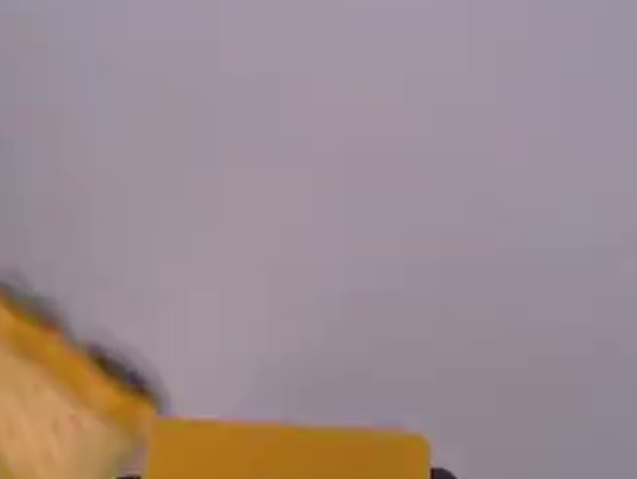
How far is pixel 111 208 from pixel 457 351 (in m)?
0.150

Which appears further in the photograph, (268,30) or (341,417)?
(268,30)

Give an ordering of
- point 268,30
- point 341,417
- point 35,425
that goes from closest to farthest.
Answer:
point 35,425
point 341,417
point 268,30

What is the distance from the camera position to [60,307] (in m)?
0.300

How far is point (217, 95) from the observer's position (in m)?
0.314

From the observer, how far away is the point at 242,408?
29.7cm

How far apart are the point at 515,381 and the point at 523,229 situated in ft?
0.197

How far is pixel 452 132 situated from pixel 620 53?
0.259 ft

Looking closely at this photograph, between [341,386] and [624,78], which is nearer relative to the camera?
[341,386]

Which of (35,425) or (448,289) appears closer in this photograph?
(35,425)

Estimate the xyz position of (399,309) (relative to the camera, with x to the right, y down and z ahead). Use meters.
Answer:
(0.032, 0.028, 0.303)

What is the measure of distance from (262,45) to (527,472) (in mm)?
201

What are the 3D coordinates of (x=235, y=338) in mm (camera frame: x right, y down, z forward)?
(-33, 39, 300)

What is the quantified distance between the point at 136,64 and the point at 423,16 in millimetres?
122

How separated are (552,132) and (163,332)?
177 mm

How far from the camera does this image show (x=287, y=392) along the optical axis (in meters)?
0.298

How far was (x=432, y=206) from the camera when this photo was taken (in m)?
0.309

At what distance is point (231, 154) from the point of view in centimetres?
31.1

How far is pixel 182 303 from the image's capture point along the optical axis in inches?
11.87

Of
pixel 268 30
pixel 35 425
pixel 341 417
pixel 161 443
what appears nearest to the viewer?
pixel 161 443

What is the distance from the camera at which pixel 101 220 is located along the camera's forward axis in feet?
1.001

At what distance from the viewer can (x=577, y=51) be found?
12.62 inches

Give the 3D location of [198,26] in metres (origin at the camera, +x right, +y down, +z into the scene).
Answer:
(-0.051, -0.090, 0.318)
